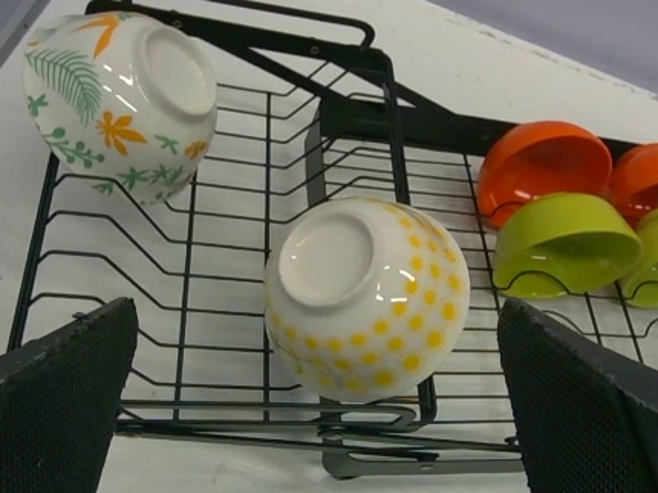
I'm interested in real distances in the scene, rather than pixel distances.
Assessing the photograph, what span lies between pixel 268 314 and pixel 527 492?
261mm

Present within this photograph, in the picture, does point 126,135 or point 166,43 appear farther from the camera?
point 166,43

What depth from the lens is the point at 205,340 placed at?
42.0 centimetres

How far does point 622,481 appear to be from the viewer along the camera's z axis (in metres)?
0.085

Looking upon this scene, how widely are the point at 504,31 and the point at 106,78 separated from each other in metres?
0.561

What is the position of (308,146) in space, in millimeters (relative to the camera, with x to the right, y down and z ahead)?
(-16, -81, 480)

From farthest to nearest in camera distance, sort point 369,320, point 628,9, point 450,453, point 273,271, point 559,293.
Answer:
point 628,9
point 559,293
point 450,453
point 273,271
point 369,320

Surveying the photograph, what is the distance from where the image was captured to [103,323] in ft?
0.431

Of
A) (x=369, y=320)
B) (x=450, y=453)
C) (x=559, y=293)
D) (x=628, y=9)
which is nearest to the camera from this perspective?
(x=369, y=320)

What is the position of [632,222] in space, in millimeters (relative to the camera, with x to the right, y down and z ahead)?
(262, -21, 505)

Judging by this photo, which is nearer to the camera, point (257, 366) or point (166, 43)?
point (166, 43)

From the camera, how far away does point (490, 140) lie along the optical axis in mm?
499

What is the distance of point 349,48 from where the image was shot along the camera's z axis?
414mm

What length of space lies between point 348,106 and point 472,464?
270 mm

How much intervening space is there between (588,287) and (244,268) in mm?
281

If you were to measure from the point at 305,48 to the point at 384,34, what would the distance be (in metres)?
0.248

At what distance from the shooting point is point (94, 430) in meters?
0.126

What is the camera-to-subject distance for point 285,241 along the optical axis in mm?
290

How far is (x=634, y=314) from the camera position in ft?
1.721

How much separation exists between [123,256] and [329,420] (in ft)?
0.715

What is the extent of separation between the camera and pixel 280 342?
0.291 meters

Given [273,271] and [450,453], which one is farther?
[450,453]

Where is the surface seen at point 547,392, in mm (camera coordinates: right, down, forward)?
(42, 28, 114)
